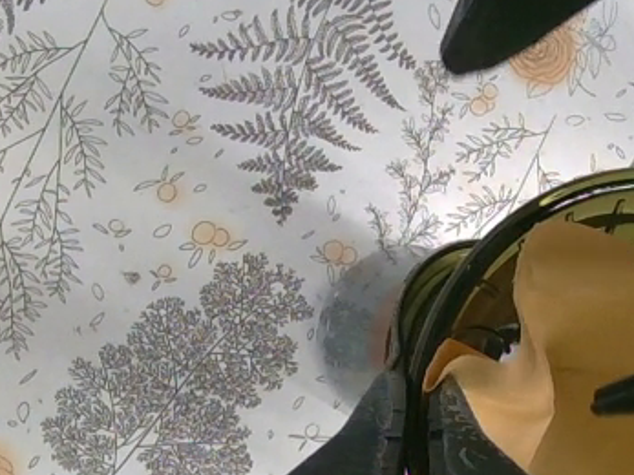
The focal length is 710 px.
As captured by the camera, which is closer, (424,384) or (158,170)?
(424,384)

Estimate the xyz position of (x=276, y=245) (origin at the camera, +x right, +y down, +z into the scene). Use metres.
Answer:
(-0.018, 0.004, 0.343)

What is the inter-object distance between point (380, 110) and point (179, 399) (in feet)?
0.547

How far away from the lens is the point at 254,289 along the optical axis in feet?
1.115

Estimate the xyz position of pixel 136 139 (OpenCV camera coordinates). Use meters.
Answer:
(-0.079, -0.043, 0.339)

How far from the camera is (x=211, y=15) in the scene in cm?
34.8

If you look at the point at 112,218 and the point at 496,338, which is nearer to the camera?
the point at 496,338

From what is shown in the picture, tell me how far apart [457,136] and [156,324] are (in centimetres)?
17.1

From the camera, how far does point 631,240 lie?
6.05 inches

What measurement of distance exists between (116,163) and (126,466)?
0.135m

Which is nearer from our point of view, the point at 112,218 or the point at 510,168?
the point at 112,218

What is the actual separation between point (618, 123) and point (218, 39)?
211mm

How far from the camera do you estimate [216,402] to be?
0.333m

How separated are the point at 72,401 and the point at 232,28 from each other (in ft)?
0.603

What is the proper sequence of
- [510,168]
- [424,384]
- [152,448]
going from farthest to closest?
[510,168], [152,448], [424,384]

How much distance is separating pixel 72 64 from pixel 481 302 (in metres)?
0.252

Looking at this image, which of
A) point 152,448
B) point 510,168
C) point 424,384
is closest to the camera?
point 424,384

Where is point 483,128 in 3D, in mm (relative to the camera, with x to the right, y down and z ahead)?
(85, -56, 362)

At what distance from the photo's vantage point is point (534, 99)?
1.205 feet

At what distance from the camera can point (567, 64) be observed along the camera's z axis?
1.219 feet

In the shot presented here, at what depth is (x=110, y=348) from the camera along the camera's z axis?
0.329 m

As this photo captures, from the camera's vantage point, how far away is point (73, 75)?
337mm

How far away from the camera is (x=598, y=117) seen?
1.220ft
